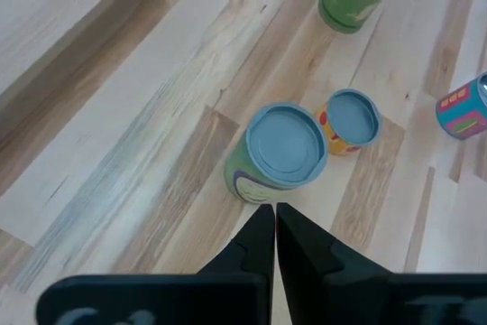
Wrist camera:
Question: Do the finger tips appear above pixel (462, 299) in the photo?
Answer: Yes.

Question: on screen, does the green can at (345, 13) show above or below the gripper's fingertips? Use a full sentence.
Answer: The green can at (345, 13) appears above the gripper's fingertips in the image.

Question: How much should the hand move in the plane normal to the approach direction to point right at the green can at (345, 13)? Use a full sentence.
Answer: In its own frame, the gripper should go toward the green can at (345, 13) by 11.1 cm right and 10.9 cm up.

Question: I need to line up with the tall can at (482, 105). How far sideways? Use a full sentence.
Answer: The side-to-side move that centers the gripper on the tall can at (482, 105) is 25.9 cm right.

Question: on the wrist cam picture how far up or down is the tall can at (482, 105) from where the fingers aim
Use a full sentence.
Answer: The end-effector-frame vertical offset from the gripper line to the tall can at (482, 105) comes out to 0.7 cm up.

